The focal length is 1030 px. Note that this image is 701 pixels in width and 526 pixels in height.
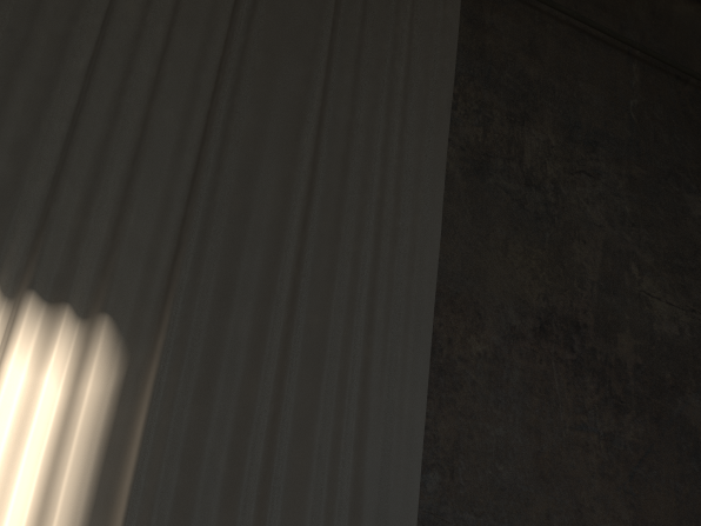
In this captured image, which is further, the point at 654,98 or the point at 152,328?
the point at 654,98

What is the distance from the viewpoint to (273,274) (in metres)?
6.11

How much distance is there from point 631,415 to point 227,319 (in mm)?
2940

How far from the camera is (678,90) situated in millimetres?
9261

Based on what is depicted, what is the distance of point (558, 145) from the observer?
816 centimetres

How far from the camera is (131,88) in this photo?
640 cm

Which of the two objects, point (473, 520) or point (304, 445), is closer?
point (304, 445)

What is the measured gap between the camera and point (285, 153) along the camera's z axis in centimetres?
668

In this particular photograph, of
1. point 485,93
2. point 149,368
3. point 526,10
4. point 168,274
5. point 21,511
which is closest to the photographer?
point 21,511

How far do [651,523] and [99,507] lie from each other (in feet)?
11.8

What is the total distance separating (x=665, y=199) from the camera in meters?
8.39

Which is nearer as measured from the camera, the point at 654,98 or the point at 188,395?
the point at 188,395

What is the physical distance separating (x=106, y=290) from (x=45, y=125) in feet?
3.50

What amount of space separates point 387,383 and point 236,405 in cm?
96

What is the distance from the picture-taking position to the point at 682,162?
8.74 metres

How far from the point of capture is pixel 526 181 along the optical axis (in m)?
7.78

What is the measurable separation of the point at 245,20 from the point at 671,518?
14.2 feet

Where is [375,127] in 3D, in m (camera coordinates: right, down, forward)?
(0.17, -0.88, 7.12)

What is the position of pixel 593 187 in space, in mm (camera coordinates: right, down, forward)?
(1858, -564, 8075)

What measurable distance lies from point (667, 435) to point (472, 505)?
5.84 feet

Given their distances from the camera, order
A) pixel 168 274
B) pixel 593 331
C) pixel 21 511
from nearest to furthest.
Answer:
pixel 21 511 < pixel 168 274 < pixel 593 331

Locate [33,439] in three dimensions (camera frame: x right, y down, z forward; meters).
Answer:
(-1.54, 0.85, 4.98)

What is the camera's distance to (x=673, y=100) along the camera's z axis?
9142 millimetres
